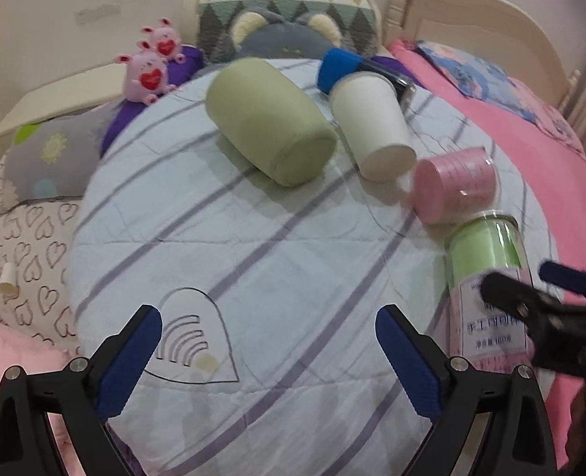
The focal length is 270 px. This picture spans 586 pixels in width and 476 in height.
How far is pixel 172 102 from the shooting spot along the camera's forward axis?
27.0cm

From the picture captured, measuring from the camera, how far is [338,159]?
239 millimetres

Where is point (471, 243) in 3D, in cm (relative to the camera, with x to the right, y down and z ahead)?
(12.4, 0.5, 15.8)

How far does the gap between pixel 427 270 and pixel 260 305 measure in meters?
0.13

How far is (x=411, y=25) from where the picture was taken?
84.4cm

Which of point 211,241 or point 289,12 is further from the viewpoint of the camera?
point 289,12

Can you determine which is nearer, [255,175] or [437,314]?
[437,314]

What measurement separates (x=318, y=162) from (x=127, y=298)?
6.69 inches

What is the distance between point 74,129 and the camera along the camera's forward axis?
0.61 meters

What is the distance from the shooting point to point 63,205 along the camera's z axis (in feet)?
2.12

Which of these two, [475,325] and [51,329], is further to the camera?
[51,329]

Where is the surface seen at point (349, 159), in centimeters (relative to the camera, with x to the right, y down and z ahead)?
(5.4, -7.3, 24.2)

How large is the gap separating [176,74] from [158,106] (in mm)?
458

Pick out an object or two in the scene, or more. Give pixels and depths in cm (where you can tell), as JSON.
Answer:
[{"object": "patterned pillow", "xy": [286, 7], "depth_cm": 68.4}, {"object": "cream headboard", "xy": [474, 25]}]

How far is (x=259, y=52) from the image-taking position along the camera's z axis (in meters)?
0.68

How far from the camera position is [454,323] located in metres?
0.15

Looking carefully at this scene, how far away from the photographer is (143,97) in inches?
18.84

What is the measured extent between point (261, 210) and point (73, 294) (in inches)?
6.28
